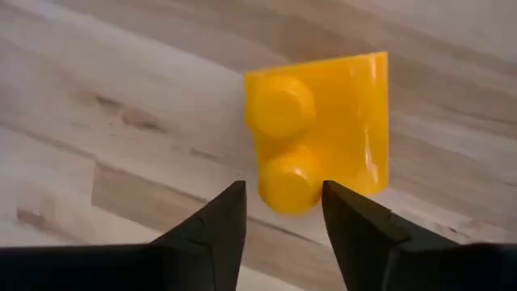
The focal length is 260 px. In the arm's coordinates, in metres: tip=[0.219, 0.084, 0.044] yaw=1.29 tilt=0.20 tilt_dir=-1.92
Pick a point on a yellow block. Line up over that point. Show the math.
Yellow block: at (319, 128)
Spot straight below the gripper: (288, 190)
Offset right in the image ≈ 0.011 m
Offset up in the image ≈ 0.024 m
Image right, in the arm's axes = (cos(yaw), sin(yaw)) = (cos(1.29), sin(1.29)) = (0.277, 0.961)
Image up, in the arm's axes = (-sin(yaw), cos(yaw)) = (-0.961, 0.277)
Move = offset right × image right + offset up × image up = 0.011 × (0.277, 0.961) + 0.024 × (-0.961, 0.277) = (-0.020, 0.017) m
Goal = tip + move = (0.219, 0.084) + (-0.020, 0.017) = (0.199, 0.101) m
Length of the move = √((-0.020)² + 0.017²) = 0.026 m
Already lined up (within 0.02 m)? 0.026 ≥ 0.02, so no
